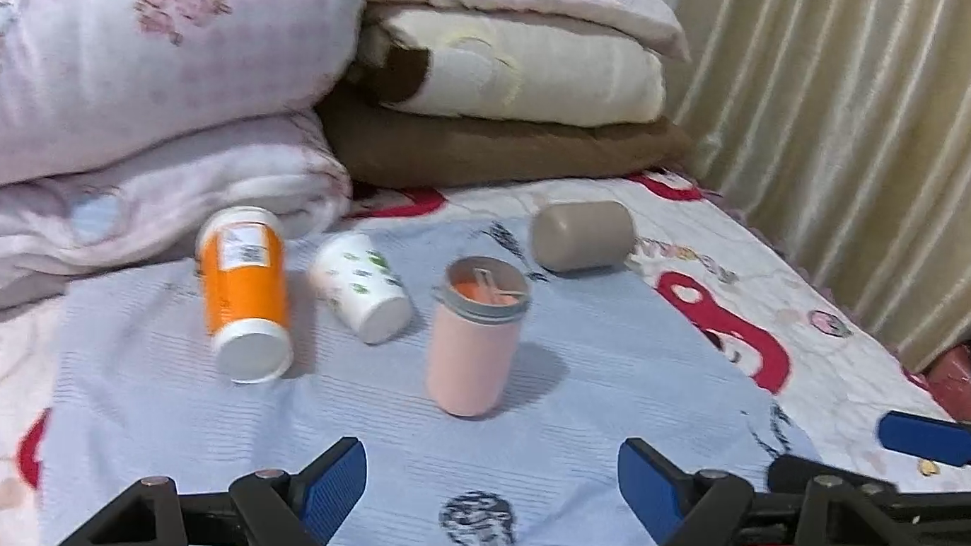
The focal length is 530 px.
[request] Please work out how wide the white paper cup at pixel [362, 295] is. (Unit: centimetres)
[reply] 6.1
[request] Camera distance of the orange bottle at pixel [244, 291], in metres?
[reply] 0.369
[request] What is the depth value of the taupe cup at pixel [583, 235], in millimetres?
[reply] 560
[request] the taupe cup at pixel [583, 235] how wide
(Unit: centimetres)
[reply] 7.9
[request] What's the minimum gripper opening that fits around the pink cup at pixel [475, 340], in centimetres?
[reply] 6.2
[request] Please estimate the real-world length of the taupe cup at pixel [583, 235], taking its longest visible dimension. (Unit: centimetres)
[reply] 12.6
